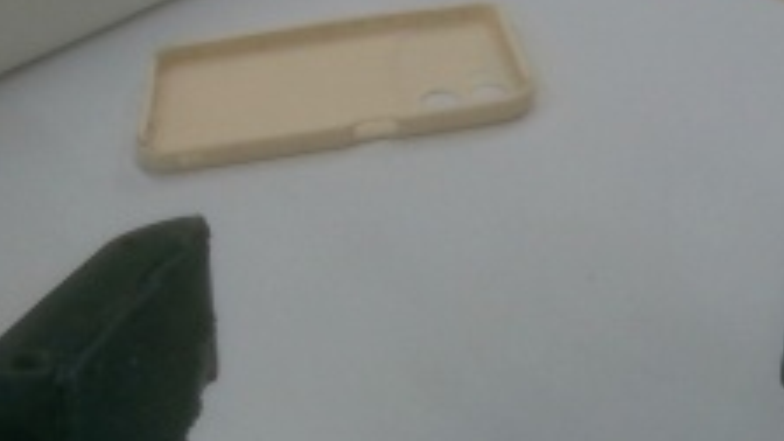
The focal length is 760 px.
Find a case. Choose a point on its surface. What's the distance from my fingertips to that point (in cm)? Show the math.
Where the fingertips would meet: pixel (489, 251), depth ≈ 11.2 cm
Case: pixel (334, 85), depth ≈ 34.3 cm
Forward = object depth − fingertip depth = 34.3 − 11.2 = 23.1 cm
Right of the fingertips ≈ -5.1 cm
Down from the fingertips ≈ -6.1 cm
Total distance = √(forward² + right² + down²) = √(23.1² + (-5.1)² + (-6.1)²) = 24.4 cm
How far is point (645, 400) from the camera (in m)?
0.225
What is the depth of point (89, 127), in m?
0.334
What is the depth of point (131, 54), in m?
0.373
